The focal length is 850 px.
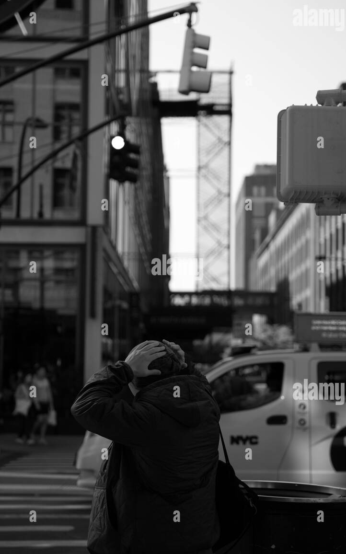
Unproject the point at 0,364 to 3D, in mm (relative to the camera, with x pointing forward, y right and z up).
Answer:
(24146, -4902, -2482)

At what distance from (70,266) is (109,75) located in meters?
5.99

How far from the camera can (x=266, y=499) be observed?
4192 millimetres

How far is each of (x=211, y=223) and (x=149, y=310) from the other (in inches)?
1412

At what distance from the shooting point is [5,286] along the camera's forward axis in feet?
79.9

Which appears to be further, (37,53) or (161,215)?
(161,215)

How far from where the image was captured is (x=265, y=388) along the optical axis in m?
10.4

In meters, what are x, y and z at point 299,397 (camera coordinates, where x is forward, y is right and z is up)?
(9.92, 1.48, -1.41)

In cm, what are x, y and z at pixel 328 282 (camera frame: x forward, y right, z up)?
(7599, 1394, -45)

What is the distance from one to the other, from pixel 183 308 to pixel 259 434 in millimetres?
29370

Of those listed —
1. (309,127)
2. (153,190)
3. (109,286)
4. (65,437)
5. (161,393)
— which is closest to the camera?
(161,393)

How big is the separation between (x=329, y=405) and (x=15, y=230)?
53.4ft

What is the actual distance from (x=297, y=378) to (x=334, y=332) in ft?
2.99

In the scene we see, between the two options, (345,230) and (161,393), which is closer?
(161,393)

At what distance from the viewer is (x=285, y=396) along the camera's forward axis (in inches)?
392

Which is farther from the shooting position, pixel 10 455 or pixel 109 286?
pixel 109 286

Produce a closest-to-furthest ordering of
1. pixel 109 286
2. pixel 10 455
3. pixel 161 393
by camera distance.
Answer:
pixel 161 393, pixel 10 455, pixel 109 286

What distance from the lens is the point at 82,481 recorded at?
10289 mm

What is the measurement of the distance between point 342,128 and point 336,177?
0.26m

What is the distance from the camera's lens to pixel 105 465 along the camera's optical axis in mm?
3989

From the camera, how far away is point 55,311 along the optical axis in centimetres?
2436

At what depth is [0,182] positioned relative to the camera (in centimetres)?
2426

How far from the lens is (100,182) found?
80.5 ft
